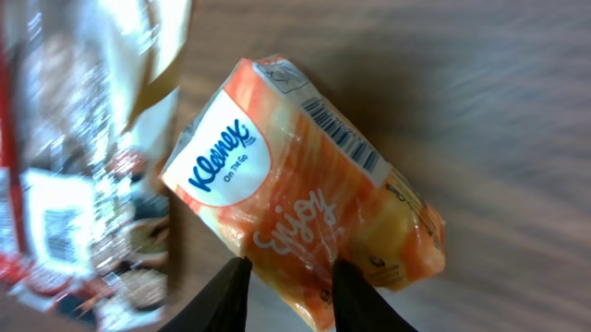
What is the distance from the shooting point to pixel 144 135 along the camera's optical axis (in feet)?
0.363

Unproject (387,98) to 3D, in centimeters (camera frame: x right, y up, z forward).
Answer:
(3.1, 2.2, 9.7)

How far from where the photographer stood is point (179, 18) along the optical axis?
0.110 meters

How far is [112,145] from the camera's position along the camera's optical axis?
0.352 ft

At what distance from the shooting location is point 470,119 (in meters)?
0.091

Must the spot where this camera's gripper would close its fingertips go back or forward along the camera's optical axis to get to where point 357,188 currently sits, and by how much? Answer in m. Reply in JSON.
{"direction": "back", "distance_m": 0.017}

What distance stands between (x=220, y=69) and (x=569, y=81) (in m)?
0.109

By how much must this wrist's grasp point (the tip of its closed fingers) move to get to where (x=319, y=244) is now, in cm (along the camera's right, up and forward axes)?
(0.7, 1.3, -1.3)

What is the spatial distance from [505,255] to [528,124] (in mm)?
41

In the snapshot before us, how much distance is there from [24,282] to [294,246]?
0.395ft

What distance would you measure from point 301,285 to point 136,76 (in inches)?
3.66

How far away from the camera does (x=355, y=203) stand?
79mm

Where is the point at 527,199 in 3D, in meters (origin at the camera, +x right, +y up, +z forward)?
(0.071, -0.010, 0.089)

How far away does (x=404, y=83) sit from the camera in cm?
9.5

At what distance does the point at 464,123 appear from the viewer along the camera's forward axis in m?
0.091

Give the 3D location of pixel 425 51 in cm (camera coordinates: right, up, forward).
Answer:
(4.1, 3.5, 9.2)

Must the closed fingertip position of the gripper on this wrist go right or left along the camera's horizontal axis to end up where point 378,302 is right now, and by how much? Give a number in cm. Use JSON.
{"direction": "right", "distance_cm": 1.9}

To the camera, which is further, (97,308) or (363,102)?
(97,308)

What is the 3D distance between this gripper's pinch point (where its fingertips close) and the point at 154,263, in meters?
0.057

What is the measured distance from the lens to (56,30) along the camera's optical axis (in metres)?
0.101

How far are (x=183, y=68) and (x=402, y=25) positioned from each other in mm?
81

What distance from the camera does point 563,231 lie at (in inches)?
3.46

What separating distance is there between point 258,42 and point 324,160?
5.5 cm

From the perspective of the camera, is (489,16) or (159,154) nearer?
(489,16)
